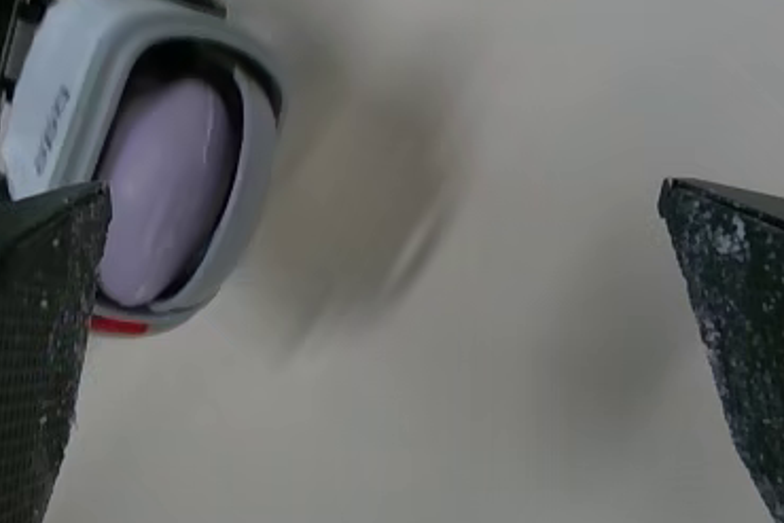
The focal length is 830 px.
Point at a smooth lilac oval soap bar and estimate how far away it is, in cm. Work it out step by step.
Pixel: (170, 155)
Edges: (122, 303), (196, 80)
Apparent size = √((196 - 122)² + (303 - 80)²) = 235 px
Real size ≈ 4.7 cm
Distance = focal length × real size / apparent size = 830 × 4.7 / 235 = 16.6 cm
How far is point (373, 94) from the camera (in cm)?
20.7
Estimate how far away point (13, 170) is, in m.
0.188
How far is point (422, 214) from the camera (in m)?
0.182
